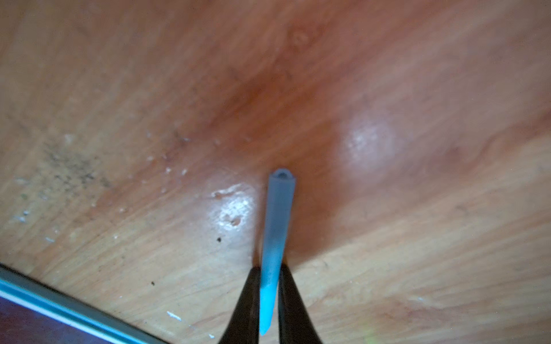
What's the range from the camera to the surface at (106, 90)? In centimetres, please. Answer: 5.6 cm
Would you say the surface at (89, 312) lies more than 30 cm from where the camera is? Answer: no
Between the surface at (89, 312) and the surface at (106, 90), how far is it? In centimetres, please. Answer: 15.0 cm
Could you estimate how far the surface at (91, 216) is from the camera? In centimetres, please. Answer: 8.3 cm
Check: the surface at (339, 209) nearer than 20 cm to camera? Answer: yes
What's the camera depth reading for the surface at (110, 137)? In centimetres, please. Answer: 6.3 cm
